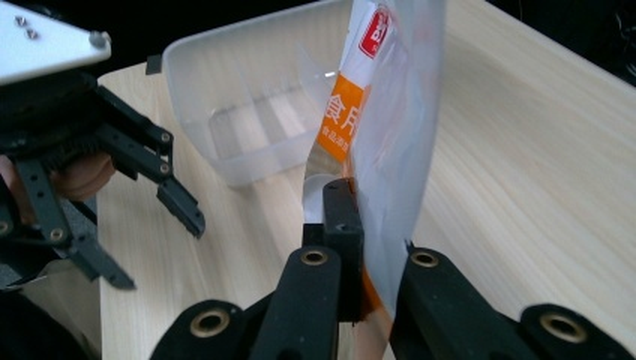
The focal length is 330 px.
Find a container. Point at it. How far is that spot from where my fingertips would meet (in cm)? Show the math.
Where the fingertips would meet: at (343, 199), depth ≈ 11.2 cm
Container: at (251, 71), depth ≈ 38.2 cm
Forward = object depth - fingertip depth = 38.2 - 11.2 = 27.0 cm
Right of the fingertips ≈ -8.7 cm
Down from the fingertips ≈ -13.4 cm
Total distance = sqrt(forward^2 + right^2 + down^2) = sqrt(27.0^2 + (-8.7)^2 + (-13.4)^2) = 31.4 cm
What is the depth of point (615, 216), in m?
0.284
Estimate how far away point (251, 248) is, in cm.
29.2
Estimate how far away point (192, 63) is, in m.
0.347
